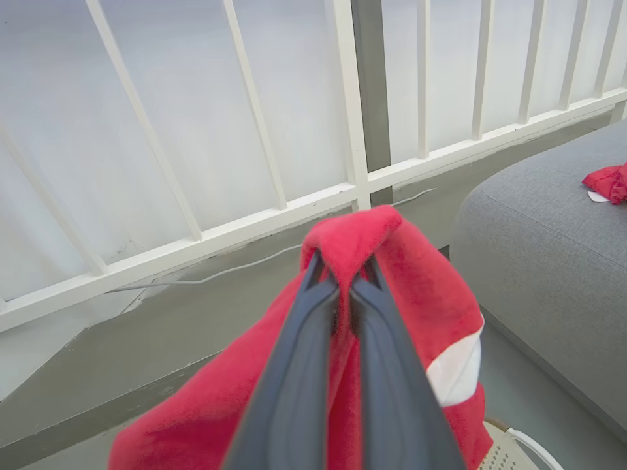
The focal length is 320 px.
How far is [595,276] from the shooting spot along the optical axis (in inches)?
15.50

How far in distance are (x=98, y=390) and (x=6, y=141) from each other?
493mm

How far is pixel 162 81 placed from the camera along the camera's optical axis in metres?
0.746

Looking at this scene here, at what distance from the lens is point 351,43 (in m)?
0.620

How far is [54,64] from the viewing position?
2.143 ft

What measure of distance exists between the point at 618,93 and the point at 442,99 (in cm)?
66.4

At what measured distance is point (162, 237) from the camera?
0.928 meters

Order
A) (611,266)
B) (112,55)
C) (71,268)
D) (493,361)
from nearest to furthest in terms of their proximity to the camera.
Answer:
(611,266)
(112,55)
(493,361)
(71,268)

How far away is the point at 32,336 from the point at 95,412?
9.58 inches

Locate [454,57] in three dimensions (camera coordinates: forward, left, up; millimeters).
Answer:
(997, -465, 589)

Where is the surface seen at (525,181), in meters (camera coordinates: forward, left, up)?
(0.525, -0.369, 0.094)

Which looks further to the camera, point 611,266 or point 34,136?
point 34,136

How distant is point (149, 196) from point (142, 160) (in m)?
0.102

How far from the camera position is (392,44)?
0.863m

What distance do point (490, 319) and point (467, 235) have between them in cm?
20.0

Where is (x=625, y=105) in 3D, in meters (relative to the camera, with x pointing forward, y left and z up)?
(1.060, -1.164, 0.484)

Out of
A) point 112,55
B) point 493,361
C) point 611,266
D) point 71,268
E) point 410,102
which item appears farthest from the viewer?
point 410,102

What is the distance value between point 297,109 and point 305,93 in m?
0.050

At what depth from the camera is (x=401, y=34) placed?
2.835 ft

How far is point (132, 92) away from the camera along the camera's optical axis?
1.710 ft

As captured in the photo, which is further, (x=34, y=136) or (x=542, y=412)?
(x=34, y=136)

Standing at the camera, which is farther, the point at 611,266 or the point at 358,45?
the point at 358,45

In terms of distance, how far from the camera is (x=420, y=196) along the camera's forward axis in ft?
3.438
